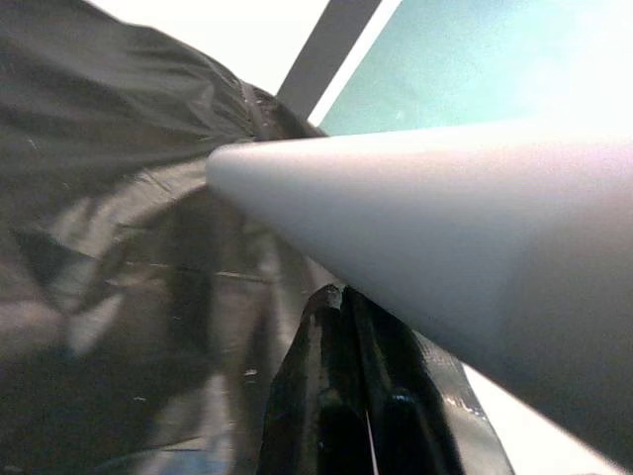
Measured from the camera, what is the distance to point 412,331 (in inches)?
2.75

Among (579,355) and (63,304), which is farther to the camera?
(63,304)

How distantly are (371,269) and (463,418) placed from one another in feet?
0.087

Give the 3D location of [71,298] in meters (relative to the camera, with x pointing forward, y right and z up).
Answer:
(0.130, -0.080, -0.021)

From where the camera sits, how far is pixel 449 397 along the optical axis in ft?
0.203

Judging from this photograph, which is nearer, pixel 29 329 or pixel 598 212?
pixel 598 212

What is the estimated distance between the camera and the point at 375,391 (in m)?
0.063

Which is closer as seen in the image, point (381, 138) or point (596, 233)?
point (596, 233)

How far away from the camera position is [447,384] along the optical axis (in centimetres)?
6.3

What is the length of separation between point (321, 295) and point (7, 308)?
9.8 cm

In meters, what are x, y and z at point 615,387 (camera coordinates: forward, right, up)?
(0.048, 0.035, -0.018)

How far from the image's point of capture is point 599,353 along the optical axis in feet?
0.157

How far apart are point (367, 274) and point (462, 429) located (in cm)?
2.8

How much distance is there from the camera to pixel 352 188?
7.4 centimetres

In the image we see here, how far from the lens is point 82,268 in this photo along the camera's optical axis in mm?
136

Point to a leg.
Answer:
(445,217)

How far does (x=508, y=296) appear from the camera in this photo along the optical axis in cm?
5.5
